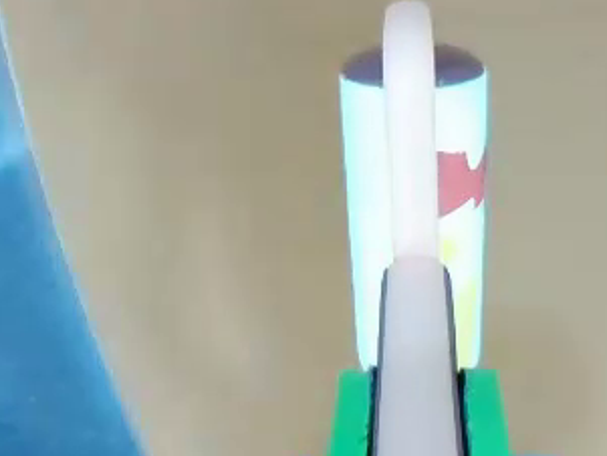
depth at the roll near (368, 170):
0.18 m
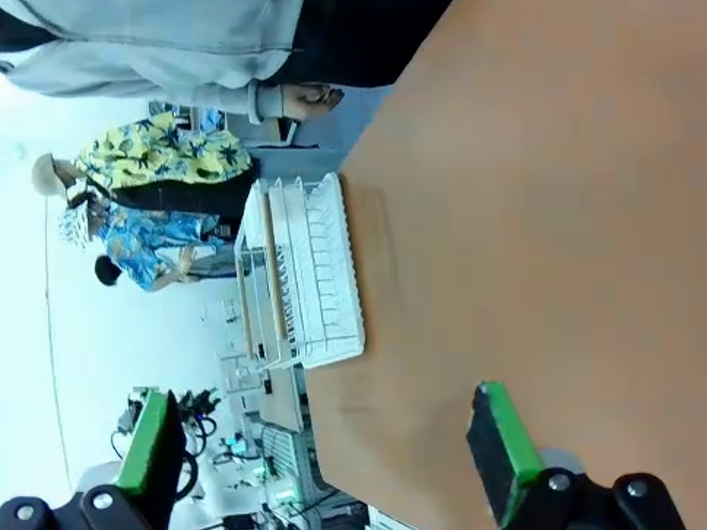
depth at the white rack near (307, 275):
0.87 m
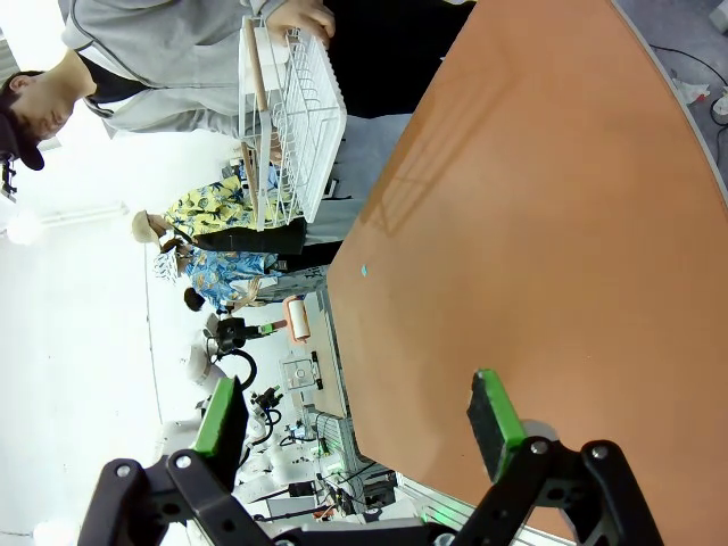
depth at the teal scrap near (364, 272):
0.98 m
